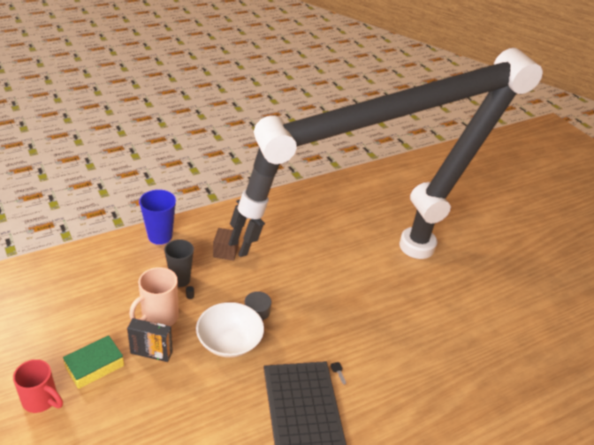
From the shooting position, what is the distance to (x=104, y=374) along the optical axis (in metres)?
1.21

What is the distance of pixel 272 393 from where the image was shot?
120.2 centimetres

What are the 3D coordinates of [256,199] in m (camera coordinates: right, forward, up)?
(-0.083, 1.287, 0.048)

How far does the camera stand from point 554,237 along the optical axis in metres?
1.66

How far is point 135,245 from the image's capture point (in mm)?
1495

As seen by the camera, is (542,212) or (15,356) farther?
(542,212)

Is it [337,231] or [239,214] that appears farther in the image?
[337,231]

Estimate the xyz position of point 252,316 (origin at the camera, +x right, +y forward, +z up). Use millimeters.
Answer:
(-95, 1318, -200)

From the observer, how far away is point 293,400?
119.3 centimetres

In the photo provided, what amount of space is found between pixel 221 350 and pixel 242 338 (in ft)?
0.17

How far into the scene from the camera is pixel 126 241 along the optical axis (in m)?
1.50

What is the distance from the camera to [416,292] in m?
1.46

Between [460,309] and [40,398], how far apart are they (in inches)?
35.68

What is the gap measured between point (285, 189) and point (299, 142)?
491mm

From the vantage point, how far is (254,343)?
1.28m

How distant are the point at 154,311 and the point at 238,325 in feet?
0.59

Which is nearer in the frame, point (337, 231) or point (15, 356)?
point (15, 356)
